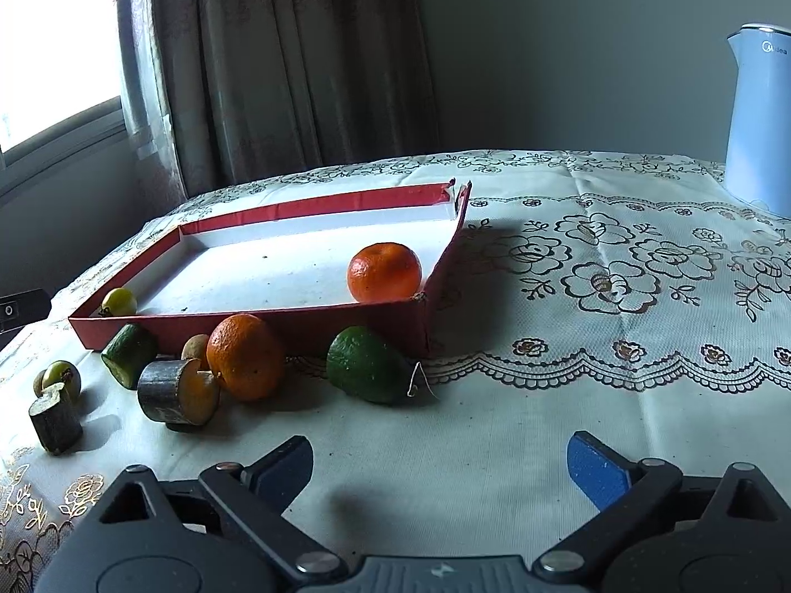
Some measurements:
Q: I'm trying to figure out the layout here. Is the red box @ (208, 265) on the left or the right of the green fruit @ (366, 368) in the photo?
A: left
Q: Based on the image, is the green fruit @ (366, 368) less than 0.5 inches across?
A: no
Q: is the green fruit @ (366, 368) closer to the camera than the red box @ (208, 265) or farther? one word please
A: closer
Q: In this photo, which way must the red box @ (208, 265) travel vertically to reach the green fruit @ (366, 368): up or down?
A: down
